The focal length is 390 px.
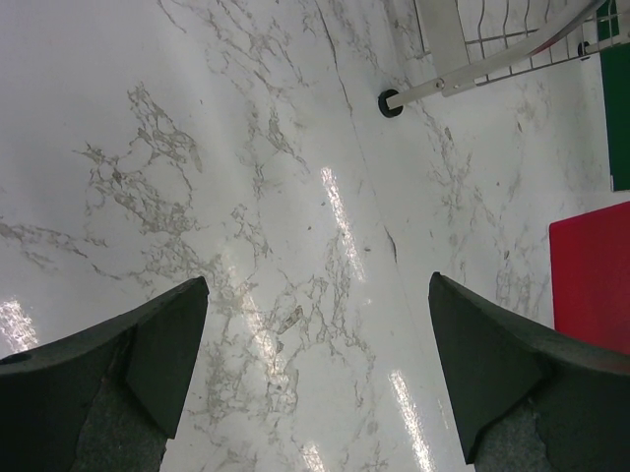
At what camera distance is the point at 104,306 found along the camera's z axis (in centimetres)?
22.5

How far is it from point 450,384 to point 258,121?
0.709ft

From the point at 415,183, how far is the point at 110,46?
259 mm

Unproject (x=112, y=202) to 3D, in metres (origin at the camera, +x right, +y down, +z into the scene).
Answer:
(-0.122, -0.021, 0.226)

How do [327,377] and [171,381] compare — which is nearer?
[171,381]

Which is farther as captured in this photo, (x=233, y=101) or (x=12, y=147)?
(x=233, y=101)

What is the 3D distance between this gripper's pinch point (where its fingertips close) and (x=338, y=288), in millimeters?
168

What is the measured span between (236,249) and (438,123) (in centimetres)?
23.5

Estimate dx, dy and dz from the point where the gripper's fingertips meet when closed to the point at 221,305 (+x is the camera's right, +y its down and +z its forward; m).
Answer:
(-0.066, 0.028, 0.114)

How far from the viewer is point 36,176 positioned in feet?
0.675

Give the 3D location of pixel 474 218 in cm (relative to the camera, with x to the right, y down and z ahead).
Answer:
(16.4, -2.0, 40.9)

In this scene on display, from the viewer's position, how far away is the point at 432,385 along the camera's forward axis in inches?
15.00

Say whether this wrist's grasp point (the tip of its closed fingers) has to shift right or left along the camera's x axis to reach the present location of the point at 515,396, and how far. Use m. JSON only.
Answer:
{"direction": "right", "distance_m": 0.044}

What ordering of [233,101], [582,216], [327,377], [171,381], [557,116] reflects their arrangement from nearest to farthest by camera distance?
[171,381], [233,101], [327,377], [557,116], [582,216]

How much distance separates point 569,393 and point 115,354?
0.291 feet

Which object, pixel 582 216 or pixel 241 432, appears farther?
pixel 582 216

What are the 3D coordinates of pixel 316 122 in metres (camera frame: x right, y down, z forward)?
(-0.003, -0.089, 0.300)

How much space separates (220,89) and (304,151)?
7.4 centimetres

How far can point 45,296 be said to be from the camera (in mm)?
209

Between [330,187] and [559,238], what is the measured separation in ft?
1.207

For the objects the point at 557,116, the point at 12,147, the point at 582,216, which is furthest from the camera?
the point at 582,216

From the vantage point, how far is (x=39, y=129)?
206 millimetres

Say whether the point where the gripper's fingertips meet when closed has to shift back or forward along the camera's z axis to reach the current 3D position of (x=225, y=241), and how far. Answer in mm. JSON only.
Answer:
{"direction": "forward", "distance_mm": 114}

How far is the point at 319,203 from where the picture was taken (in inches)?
11.93

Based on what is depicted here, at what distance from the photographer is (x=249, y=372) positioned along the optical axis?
276 mm

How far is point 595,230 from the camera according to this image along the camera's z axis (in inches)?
22.00

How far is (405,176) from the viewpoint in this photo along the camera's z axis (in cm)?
35.2
